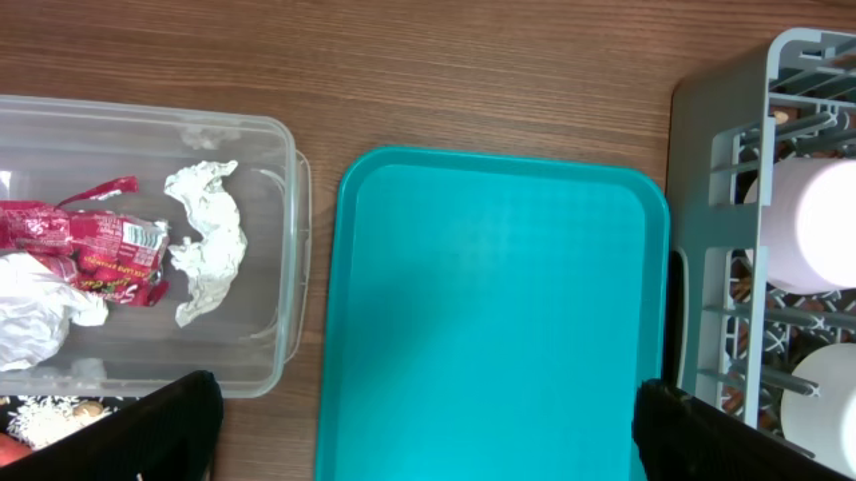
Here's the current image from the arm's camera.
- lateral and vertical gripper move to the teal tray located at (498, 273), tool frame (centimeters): right: 6.3; down: 13.0
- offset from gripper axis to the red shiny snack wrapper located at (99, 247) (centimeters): left: 26.7; down: 8.5
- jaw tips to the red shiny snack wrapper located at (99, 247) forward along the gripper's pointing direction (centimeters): 23.9
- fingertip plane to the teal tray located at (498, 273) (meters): 0.277
